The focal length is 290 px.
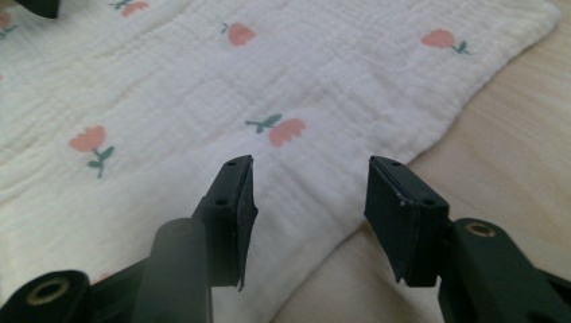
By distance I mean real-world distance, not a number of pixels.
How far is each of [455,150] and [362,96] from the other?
0.047 metres

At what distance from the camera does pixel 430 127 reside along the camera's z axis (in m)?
0.130

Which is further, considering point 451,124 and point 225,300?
point 451,124

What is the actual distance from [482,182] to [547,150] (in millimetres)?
31

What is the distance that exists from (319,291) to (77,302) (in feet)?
0.252

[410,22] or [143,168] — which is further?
[410,22]

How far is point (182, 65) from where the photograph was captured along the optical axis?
166 mm

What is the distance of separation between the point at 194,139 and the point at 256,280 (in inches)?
2.85

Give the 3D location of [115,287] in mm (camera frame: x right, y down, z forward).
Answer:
(-34, 26, 59)

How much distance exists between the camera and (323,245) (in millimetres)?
112

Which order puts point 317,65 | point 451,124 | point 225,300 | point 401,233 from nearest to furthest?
point 401,233, point 225,300, point 451,124, point 317,65

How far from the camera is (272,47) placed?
6.46 inches

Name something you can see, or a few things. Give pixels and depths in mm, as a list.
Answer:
- cloth (376, 74): 147 mm

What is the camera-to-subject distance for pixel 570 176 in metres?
0.113

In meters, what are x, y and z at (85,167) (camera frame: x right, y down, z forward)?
(-0.098, 0.003, 0.142)

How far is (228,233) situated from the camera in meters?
0.070

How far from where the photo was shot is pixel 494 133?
12.5 centimetres

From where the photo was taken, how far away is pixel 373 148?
5.05 inches
